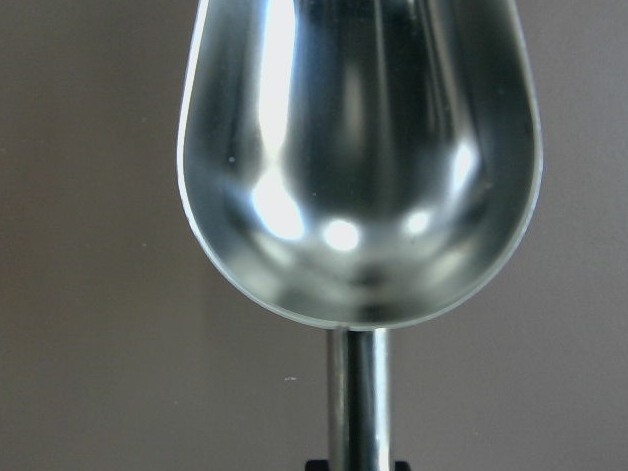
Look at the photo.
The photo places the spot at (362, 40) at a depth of 12 cm.
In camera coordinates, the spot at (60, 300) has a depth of 21 cm.
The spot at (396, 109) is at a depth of 12 cm.
